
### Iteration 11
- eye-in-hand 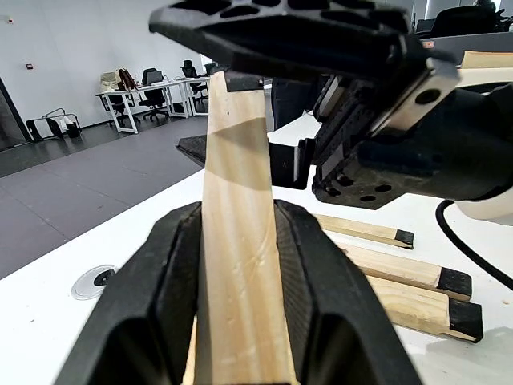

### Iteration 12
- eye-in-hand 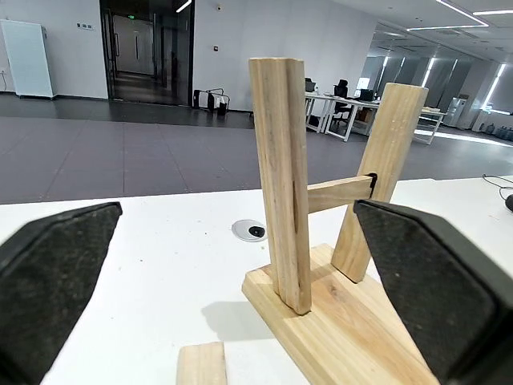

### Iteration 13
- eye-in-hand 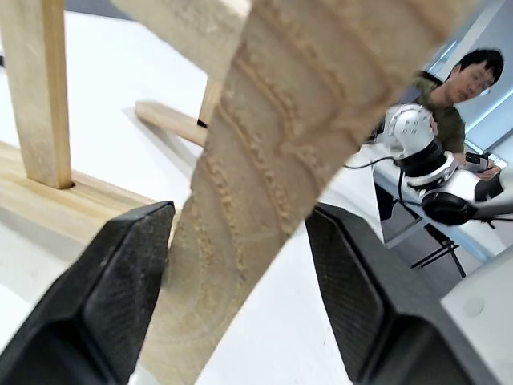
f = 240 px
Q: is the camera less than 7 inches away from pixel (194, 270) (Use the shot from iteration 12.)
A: No
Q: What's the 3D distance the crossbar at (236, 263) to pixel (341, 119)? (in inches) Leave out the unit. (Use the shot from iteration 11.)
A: 3.3
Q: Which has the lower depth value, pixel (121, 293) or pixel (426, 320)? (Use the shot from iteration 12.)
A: pixel (426, 320)
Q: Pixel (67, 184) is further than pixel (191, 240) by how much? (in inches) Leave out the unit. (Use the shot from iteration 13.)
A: 2.7
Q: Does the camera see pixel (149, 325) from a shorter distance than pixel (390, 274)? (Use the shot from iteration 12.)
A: No
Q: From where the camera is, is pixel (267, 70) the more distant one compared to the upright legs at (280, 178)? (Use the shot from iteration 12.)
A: No
